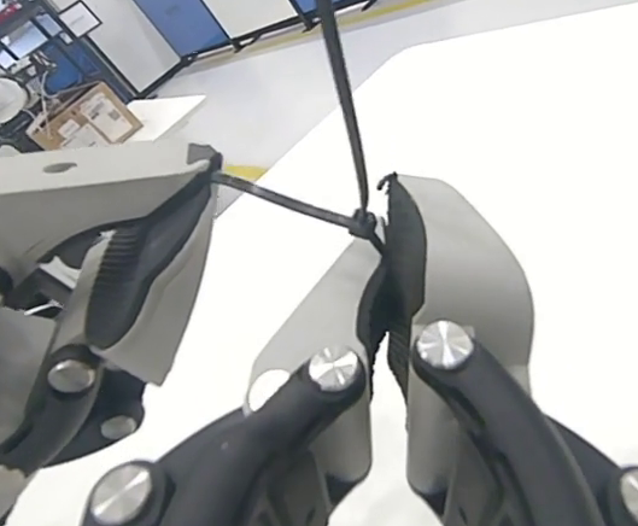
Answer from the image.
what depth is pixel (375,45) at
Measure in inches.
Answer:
From the lens, pixel (375,45) is about 104.4 inches away.
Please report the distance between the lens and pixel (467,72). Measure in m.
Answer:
Looking through the camera, pixel (467,72) is about 0.482 metres away.
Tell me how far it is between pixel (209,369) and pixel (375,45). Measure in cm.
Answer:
Measured in 3D, the distance from pixel (209,369) to pixel (375,45) is 257.7 centimetres.
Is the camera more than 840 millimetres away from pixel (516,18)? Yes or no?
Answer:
Yes.
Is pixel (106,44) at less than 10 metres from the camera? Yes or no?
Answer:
Yes.
